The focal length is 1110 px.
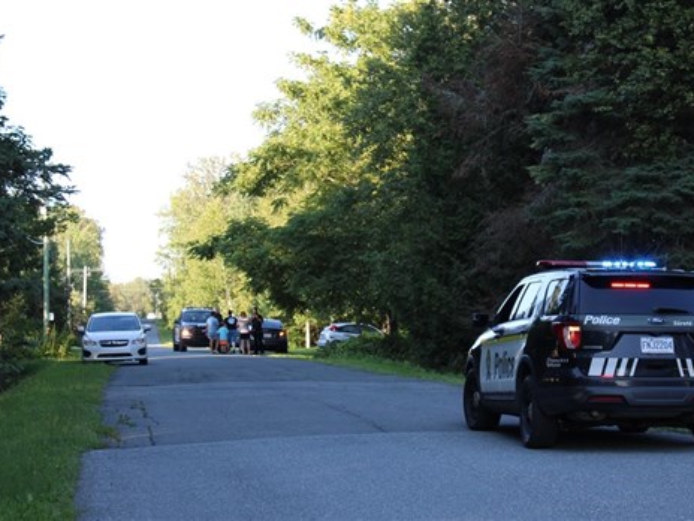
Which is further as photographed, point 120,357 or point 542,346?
point 120,357

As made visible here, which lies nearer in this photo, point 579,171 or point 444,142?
point 579,171

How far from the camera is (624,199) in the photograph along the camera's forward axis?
882 inches

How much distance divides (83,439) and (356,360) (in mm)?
25876

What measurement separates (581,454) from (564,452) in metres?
0.21

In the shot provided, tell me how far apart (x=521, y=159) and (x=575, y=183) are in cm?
743

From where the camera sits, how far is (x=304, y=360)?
38.2 metres

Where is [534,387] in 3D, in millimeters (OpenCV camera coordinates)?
(1879, 1265, 11025)

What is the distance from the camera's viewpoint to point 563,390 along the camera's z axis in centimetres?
1068

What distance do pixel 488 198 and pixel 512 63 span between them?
5804 millimetres

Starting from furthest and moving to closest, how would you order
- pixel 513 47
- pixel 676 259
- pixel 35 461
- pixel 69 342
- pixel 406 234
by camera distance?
pixel 69 342, pixel 406 234, pixel 513 47, pixel 676 259, pixel 35 461

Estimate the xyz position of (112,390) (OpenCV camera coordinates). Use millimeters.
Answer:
(-4584, 2535, 21841)

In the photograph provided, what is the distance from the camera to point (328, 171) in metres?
51.1

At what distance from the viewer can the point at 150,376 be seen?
26.5 m

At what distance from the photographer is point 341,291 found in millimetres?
47592

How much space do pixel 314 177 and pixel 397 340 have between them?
1105 centimetres

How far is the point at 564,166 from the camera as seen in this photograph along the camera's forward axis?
24781mm

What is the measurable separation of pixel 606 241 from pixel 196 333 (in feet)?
106

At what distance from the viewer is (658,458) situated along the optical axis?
33.9 feet

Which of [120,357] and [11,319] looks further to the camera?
[11,319]

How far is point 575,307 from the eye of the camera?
10834mm

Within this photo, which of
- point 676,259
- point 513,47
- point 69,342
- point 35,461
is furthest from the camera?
point 69,342

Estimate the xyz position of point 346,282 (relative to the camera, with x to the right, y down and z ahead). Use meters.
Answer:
(-0.03, 0.91, 46.71)
